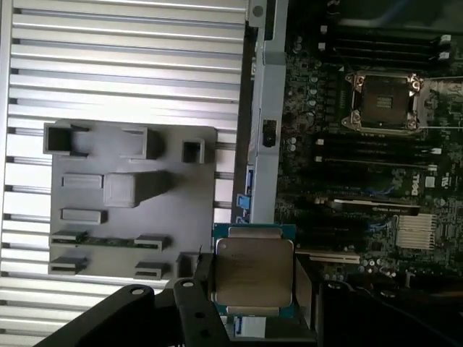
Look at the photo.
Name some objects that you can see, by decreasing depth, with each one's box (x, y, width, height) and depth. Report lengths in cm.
1. computer motherboard: [275, 22, 188, 263], 36.1 cm
2. silver heat sink: [396, 214, 41, 36], 35.8 cm
3. cpu socket: [342, 72, 81, 64], 35.5 cm

